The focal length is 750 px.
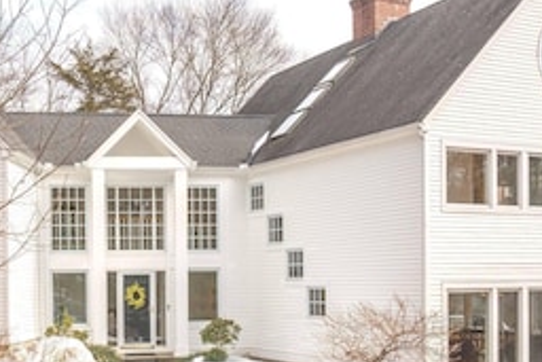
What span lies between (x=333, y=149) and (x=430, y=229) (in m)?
3.05

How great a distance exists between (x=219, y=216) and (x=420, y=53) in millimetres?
6123

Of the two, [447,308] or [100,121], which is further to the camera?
[100,121]

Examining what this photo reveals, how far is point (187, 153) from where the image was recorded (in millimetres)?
19064

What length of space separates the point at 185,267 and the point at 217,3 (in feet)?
61.7

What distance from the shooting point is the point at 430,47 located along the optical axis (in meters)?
16.6

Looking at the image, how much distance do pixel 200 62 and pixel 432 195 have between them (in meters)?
21.2

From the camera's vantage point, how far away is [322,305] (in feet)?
53.6

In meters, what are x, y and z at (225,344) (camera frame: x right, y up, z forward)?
(-1.11, -3.92, 17.75)

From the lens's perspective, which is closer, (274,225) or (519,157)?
(519,157)

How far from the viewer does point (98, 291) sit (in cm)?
1748

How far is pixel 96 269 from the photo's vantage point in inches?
690

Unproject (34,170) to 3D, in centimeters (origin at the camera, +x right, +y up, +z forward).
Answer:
(-175, 8, 539)

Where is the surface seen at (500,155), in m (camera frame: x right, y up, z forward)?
(4.29, 0.44, 15.21)

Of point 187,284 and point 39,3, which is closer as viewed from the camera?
point 39,3

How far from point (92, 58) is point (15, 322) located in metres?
17.2

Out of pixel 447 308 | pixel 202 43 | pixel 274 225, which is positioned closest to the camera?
pixel 447 308

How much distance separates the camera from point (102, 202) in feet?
57.4

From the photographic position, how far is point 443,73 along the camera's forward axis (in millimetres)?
14921

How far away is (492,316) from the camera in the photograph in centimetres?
1459

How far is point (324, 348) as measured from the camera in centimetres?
1604

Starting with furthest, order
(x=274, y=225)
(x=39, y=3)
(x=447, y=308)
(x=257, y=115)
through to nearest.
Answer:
(x=257, y=115)
(x=274, y=225)
(x=447, y=308)
(x=39, y=3)

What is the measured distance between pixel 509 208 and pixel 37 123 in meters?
11.5
